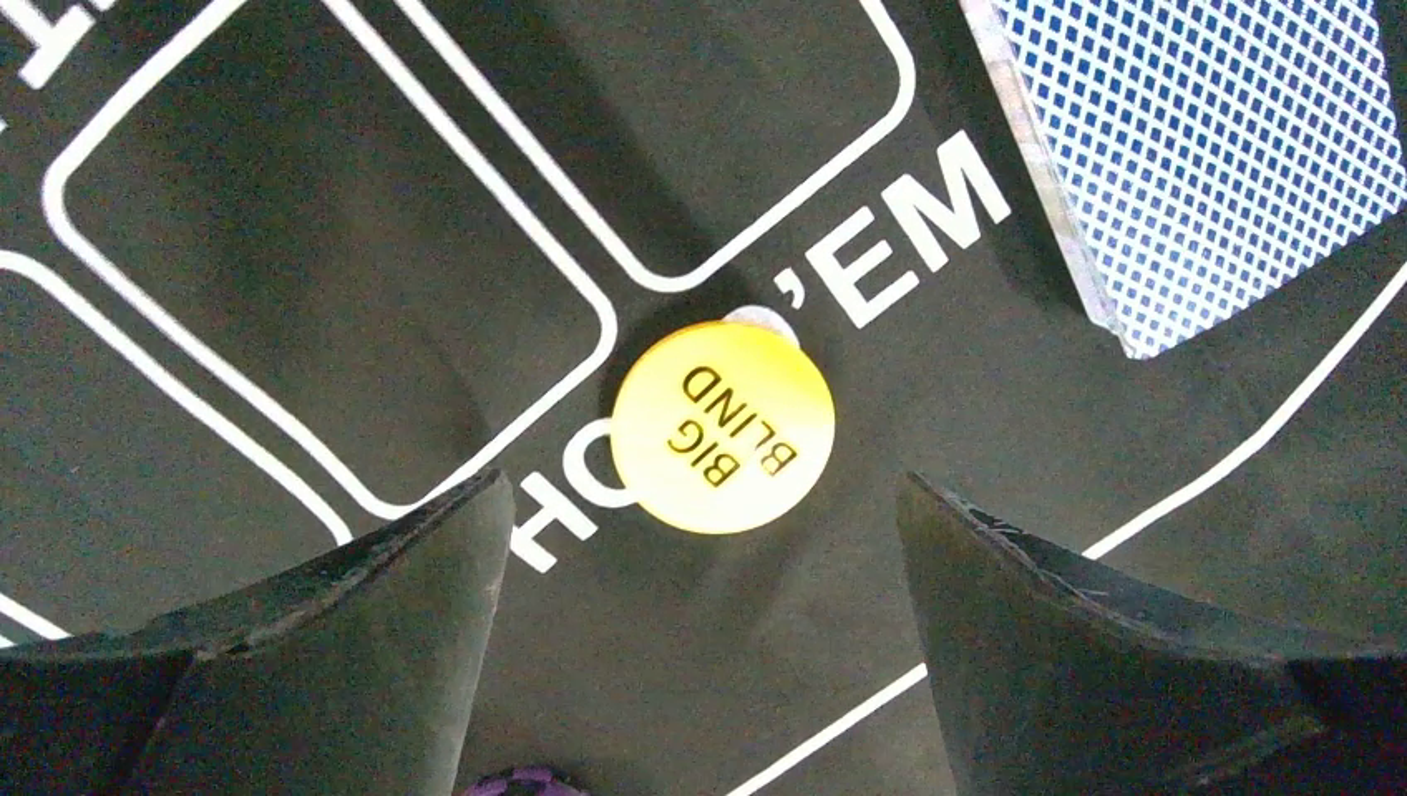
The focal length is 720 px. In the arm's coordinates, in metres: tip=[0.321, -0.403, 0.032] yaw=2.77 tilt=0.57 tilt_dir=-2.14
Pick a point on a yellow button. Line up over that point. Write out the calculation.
Yellow button: pixel (725, 407)
Going straight down, the gripper lands at: (690, 459)
Offset right in the picture: about 0.007 m
Offset up in the picture: about 0.012 m
Picture right, in the arm's axes = (cos(yaw), sin(yaw)) = (cos(2.77), sin(2.77)) = (-0.932, 0.363)
Picture up, in the arm's axes = (-sin(yaw), cos(yaw)) = (-0.363, -0.932)
Move = offset right * picture right + offset up * picture up = 0.007 * (-0.932, 0.363) + 0.012 * (-0.363, -0.932) = (-0.011, -0.009) m
Target = tip + move = (0.321, -0.403) + (-0.011, -0.009) = (0.310, -0.412) m
Distance to move = sqrt((-0.011)^2 + (-0.009)^2) = 0.014 m
Lined up before the move (within 0.02 m)? 0.014 < 0.02, so yes
